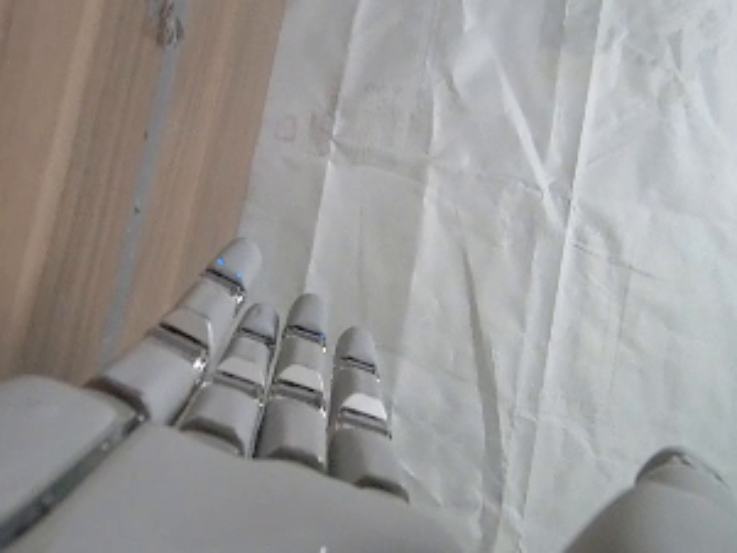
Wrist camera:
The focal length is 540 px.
point x=444, y=314 depth	54 cm.
point x=206, y=199 depth	39 cm.
point x=99, y=289 depth	24 cm.
point x=28, y=334 depth	18 cm.
point x=598, y=483 depth	53 cm.
point x=561, y=138 depth	58 cm.
point x=99, y=289–point x=444, y=314 distance	36 cm.
